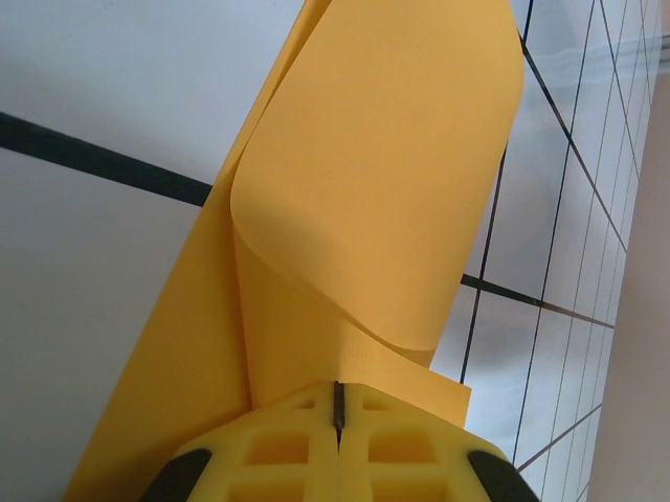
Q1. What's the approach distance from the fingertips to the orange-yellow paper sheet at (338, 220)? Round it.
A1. 2 cm.

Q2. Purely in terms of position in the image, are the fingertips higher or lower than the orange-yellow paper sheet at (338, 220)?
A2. Lower.

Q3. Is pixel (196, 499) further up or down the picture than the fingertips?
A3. Down.

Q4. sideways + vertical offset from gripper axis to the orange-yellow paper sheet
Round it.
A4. Left 0 cm; up 4 cm.

